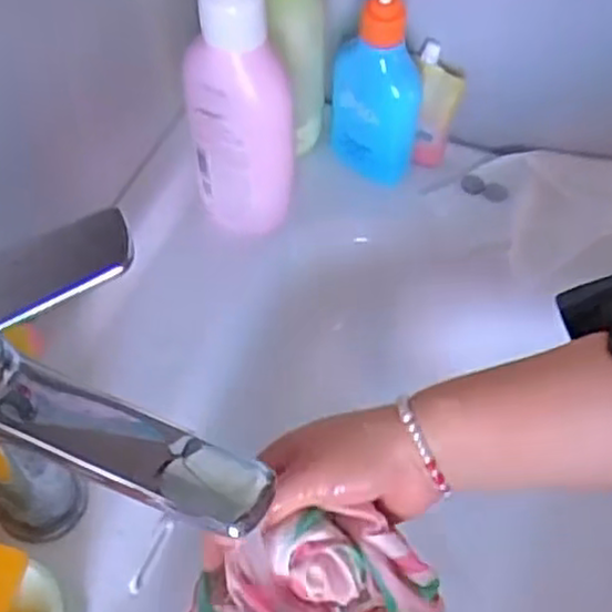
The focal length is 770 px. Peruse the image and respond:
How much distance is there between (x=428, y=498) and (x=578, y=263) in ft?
0.911

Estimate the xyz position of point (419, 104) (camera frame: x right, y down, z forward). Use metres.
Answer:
(0.088, -0.150, 0.615)

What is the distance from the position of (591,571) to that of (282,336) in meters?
0.296

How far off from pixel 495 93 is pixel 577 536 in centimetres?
36.1

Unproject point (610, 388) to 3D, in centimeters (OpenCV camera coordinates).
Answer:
(14.9, 4.0, 36.9)

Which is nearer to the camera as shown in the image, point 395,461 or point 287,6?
point 395,461

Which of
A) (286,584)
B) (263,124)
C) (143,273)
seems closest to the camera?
(286,584)

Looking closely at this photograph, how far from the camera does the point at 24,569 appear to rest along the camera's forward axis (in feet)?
1.328

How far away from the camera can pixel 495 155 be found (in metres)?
0.656

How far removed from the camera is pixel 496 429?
1.283 ft

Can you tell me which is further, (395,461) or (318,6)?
(318,6)

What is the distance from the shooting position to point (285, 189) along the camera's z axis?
560mm

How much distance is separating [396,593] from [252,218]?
0.291m

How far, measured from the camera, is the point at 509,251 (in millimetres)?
602

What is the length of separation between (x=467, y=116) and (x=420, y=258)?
0.138m

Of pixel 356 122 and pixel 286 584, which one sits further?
pixel 356 122

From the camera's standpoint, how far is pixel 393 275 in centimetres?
61.2

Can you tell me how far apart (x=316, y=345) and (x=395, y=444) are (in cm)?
22.7

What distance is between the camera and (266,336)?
622mm

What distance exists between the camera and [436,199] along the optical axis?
2.078 feet

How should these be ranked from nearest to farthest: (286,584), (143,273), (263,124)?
(286,584) → (263,124) → (143,273)

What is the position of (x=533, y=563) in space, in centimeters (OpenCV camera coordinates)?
(17.2, 19.4, 55.4)

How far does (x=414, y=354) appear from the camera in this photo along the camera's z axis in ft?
2.076
